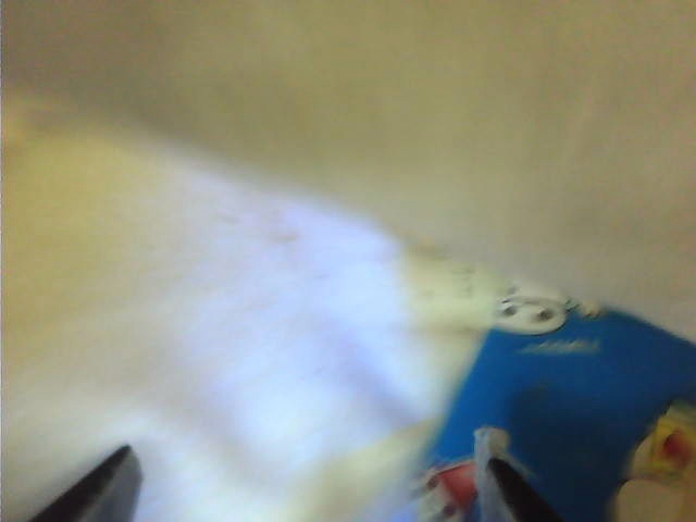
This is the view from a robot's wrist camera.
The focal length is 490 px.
<question>Find the distance between pixel (x=110, y=447) and the camera.
Options: 7.1 cm | 30.8 cm | 18.9 cm | 11.6 cm</question>
<answer>18.9 cm</answer>
<question>Pixel (x=307, y=47) — depth?
Options: 33.0 cm | 52.0 cm | 13.3 cm | 20.9 cm</question>
<answer>20.9 cm</answer>
<question>Guess how far pixel (x=97, y=497) is from the lens.
Options: 8.0 cm | 4.8 cm | 13.4 cm | 2.9 cm</question>
<answer>8.0 cm</answer>
